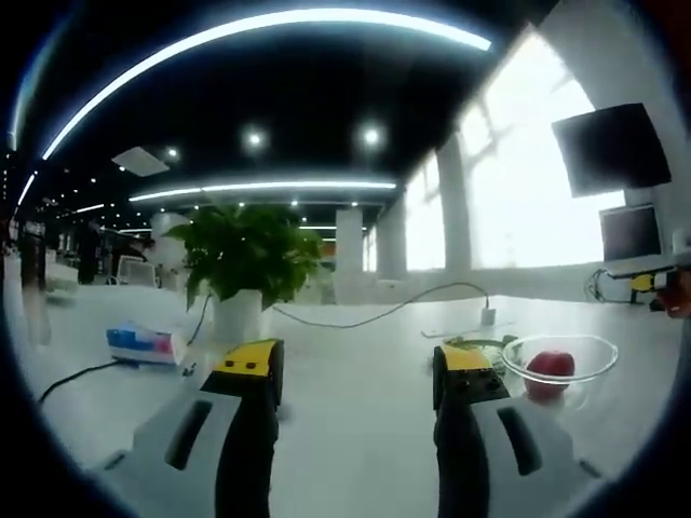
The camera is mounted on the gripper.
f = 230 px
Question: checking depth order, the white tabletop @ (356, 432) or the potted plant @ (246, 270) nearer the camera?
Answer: the white tabletop

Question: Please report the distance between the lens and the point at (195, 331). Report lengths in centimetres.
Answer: Approximately 43.8 centimetres.

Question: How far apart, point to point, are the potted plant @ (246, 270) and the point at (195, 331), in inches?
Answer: About 10.5 inches, straight-line.

